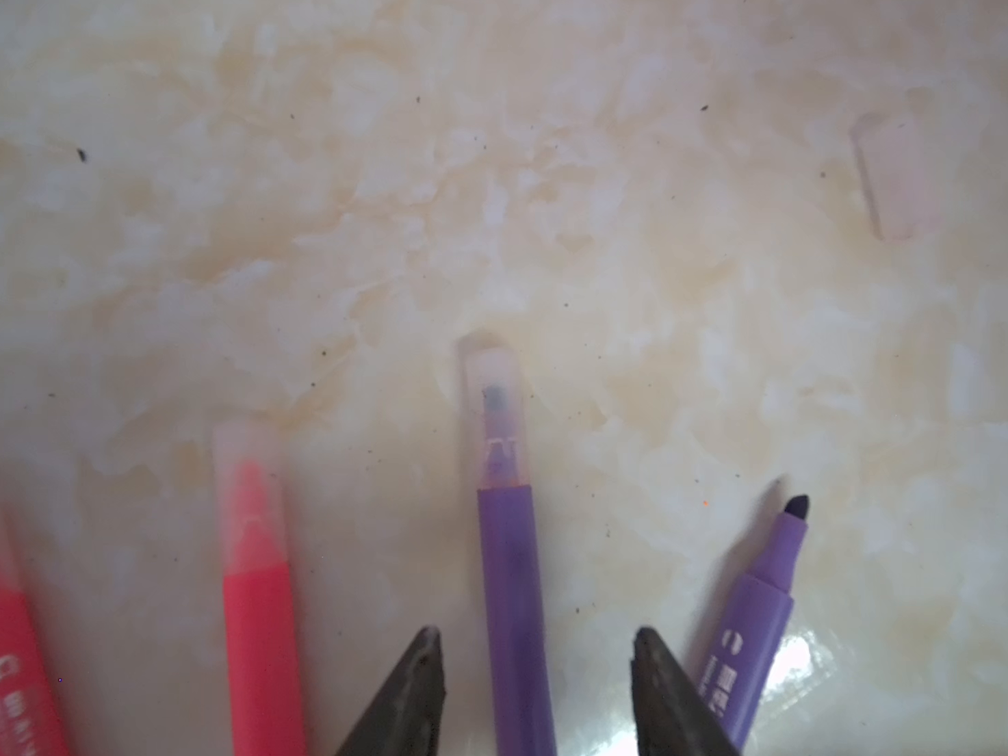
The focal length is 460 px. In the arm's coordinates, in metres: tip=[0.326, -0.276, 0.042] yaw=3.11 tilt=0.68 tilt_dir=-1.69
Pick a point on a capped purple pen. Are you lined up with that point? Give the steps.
Capped purple pen: pixel (512, 585)
Where the gripper would land, going straight down: (523, 624)
Error right in the picture ≈ -0.002 m
Error up in the picture ≈ 0.009 m
Picture right, in the arm's axes = (cos(yaw), sin(yaw)) = (cos(3.11), sin(3.11)) = (-1.000, 0.032)
Picture up, in the arm's axes = (-sin(yaw), cos(yaw)) = (-0.032, -1.000)
Move = error right × picture right + error up × picture up = -0.002 × (-1.000, 0.032) + 0.009 × (-0.032, -1.000) = (0.002, -0.009) m
Goal = tip + move = (0.326, -0.276) + (0.002, -0.009) = (0.328, -0.285) m
Distance to move = √(0.002² + (-0.009)²) = 0.009 m
Lined up (within 0.02 m)? 0.009 < 0.02, so yes
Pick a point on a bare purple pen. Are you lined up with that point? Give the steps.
Bare purple pen: pixel (758, 623)
Where the gripper would land, going straight down: (523, 624)
Error right in the picture ≈ 0.062 m
Error up in the picture ≈ 0.000 m
Picture right, in the arm's axes = (cos(yaw), sin(yaw)) = (cos(3.11), sin(3.11)) = (-1.000, 0.032)
Picture up, in the arm's axes = (-sin(yaw), cos(yaw)) = (-0.032, -1.000)
Move = error right × picture right + error up × picture up = 0.062 × (-1.000, 0.032) + 0.000 × (-0.032, -1.000) = (-0.062, 0.002) m
Goal = tip + move = (0.326, -0.276) + (-0.062, 0.002) = (0.264, -0.274) m
Distance to move = √((-0.062)² + 0.002²) = 0.062 m
Lined up (within 0.02 m)? 0.062 ≥ 0.02, so no
